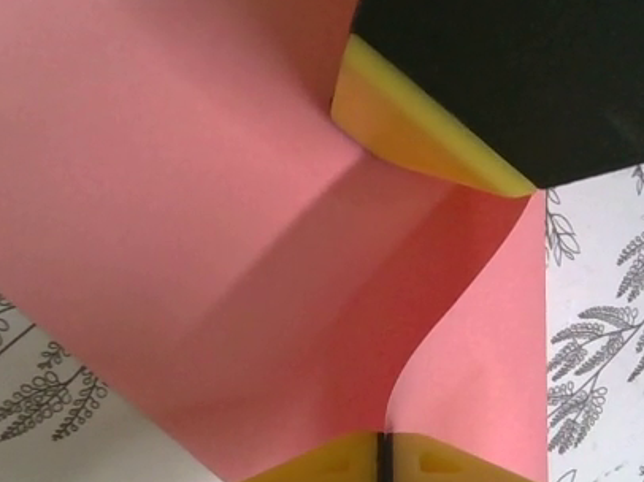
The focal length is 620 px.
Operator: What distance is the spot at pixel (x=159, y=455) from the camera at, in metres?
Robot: about 0.116 m
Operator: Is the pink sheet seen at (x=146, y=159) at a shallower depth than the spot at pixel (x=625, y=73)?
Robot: no
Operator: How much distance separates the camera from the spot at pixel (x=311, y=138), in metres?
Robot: about 0.118 m
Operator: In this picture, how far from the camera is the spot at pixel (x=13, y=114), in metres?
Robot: about 0.104 m
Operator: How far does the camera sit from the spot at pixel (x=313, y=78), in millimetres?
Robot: about 118 mm
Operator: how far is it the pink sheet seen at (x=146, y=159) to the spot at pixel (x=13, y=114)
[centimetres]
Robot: about 2.2 cm
